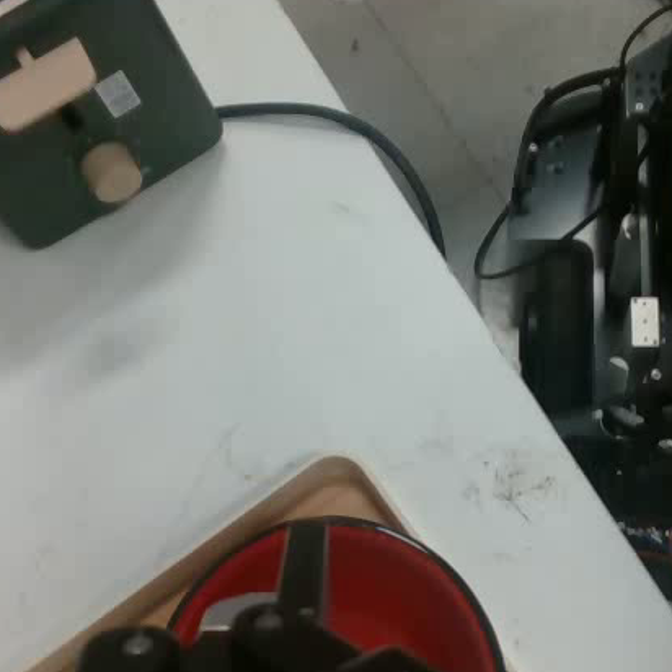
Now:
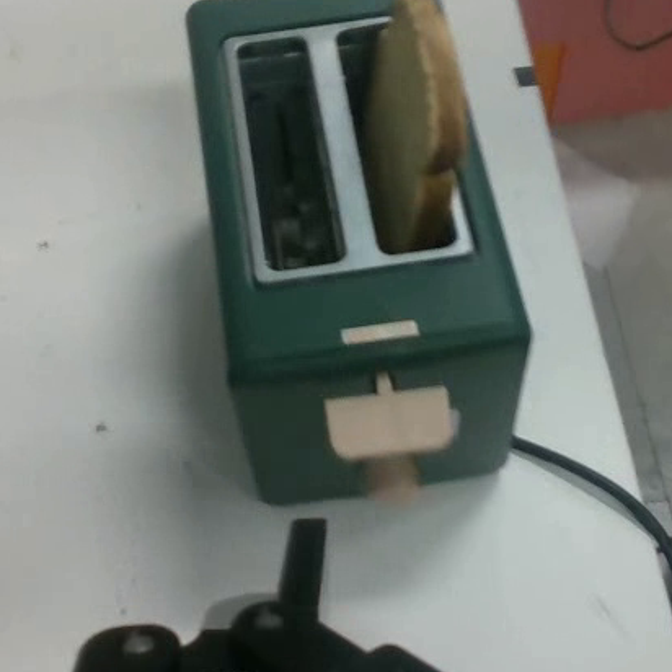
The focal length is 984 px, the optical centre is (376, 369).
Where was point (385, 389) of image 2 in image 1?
[27, 60]
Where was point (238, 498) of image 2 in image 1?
[11, 256]
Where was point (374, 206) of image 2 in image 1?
out of view
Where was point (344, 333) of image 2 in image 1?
out of view
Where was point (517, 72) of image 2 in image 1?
out of view
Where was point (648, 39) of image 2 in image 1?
out of view
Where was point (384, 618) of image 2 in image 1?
[169, 294]
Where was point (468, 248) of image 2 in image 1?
out of view
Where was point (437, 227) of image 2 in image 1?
out of view
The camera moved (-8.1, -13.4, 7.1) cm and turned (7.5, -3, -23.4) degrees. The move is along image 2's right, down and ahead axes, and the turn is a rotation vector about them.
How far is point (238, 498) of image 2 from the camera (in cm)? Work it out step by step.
In image 1: (11, 256)
Lens distortion: small
Without the rotation = (11, 256) rotated by (-7.5, 3, 23.4) degrees = (119, 262)
Parallax in y = 262 - 498 = -236 px
Pixels from centre = 262 - 369 = -107 px
Depth = (focal length × move down - pixels from centre × move ahead) / parallax = (984 × (-13.4) - (-107) × 7.1) / (-236) = (-13185.6 - (-759.7)) / (-236) = -12425.9 / (-236) = 52.7 cm
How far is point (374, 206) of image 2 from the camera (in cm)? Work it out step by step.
In image 1: out of view, so can't triangulate
Depth ≈ 50.5 cm
